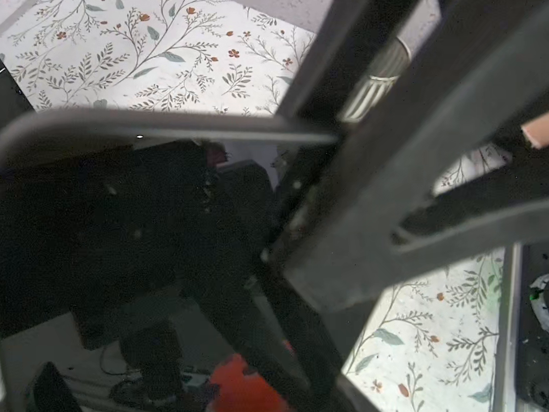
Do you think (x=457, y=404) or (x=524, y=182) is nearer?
(x=524, y=182)

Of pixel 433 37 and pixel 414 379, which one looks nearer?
pixel 433 37

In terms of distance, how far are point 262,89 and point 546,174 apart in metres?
0.45

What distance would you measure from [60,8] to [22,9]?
0.06 metres

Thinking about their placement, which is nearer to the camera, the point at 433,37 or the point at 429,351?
the point at 433,37

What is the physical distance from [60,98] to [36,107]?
0.03 metres

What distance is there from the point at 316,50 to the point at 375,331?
1.200 ft

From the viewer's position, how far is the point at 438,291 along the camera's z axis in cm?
42.4

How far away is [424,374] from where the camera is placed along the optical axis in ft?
1.25

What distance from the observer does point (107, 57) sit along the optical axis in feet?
1.43

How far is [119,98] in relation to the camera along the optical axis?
414 mm

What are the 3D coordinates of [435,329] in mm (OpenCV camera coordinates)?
(156, 117, 405)

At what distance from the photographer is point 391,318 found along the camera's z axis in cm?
39.7

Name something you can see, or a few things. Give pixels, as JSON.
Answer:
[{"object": "phone", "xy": [124, 234]}]

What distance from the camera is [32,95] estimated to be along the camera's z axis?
382 millimetres

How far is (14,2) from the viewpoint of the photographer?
1.465 ft

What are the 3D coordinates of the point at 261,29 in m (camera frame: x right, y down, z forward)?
(-0.024, -0.256, 0.527)

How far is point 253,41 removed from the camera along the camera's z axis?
513 millimetres
